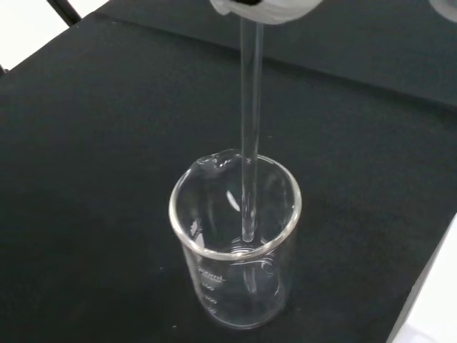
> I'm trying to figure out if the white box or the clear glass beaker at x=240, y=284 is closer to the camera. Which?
white box
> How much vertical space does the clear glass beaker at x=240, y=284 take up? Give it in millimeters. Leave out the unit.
95
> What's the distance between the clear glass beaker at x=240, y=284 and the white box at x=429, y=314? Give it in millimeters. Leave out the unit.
90
